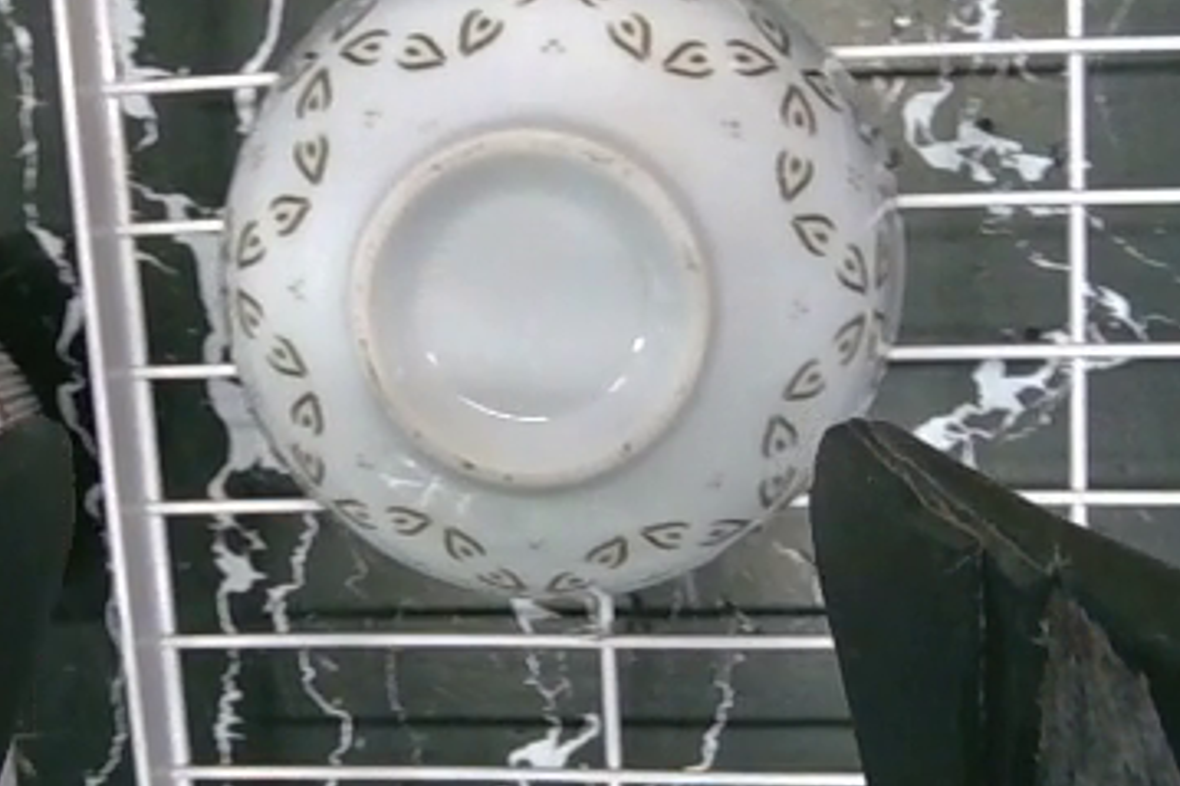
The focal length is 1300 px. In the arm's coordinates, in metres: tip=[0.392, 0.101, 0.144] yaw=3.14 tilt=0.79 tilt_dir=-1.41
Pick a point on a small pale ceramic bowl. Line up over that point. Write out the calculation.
Small pale ceramic bowl: at (560, 261)
Spot straight below the gripper: (478, 402)
Error right in the picture ≈ 0.011 m
Error up in the picture ≈ 0.020 m
Picture right, in the arm's axes = (cos(yaw), sin(yaw)) = (cos(3.14), sin(3.14)) = (-1.000, 0.002)
Picture up, in the arm's axes = (-sin(yaw), cos(yaw)) = (-0.002, -1.000)
Move = error right · picture right + error up · picture up = 0.011 · (-1.000, 0.002) + 0.020 · (-0.002, -1.000) = (-0.011, -0.020) m
New position = tip + move = (0.392, 0.101) + (-0.011, -0.020) = (0.381, 0.081) m
Distance to move = √((-0.011)² + (-0.020)²) = 0.023 m
Already lined up (within 0.02 m)? 0.023 ≥ 0.02, so no
